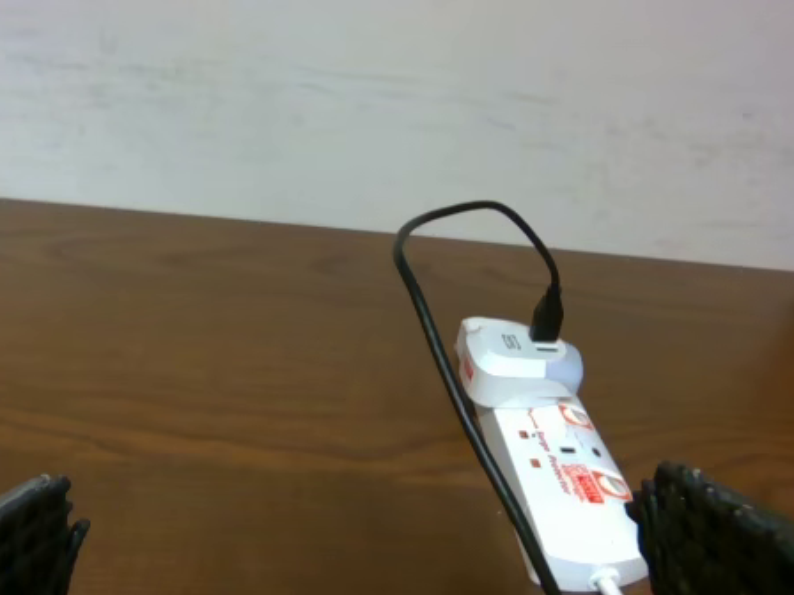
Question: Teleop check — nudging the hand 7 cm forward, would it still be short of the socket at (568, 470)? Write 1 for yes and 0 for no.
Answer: 1

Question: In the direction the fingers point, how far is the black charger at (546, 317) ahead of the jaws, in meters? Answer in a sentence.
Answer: Moving straight along its axis, the tool tip reaches the level of the black charger at (546, 317) after 0.251 m.

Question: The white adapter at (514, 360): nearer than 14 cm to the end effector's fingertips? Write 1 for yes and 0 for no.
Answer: 0

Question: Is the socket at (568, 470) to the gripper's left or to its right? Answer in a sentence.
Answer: To grasp the socket at (568, 470), the jaws have to slide right.

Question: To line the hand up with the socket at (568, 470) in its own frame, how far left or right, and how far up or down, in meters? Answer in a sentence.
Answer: In the gripper's own frame, pointing the fingers straight at the socket at (568, 470) calls for a shift of 0.122 m right and 0.135 m down.

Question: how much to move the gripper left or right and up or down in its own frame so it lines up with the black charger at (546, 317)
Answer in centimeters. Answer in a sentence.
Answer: To center the black charger at (546, 317) on the tool axis, the gripper moves 12.6 cm right and 7.7 cm down.

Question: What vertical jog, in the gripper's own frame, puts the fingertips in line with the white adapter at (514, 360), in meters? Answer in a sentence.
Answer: In the gripper's own frame, the vertical correction needed to align with the white adapter at (514, 360) is 0.096 m down.

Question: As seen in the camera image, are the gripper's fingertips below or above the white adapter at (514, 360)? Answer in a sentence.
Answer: The gripper's fingertips appear below the white adapter at (514, 360) in the camera image.

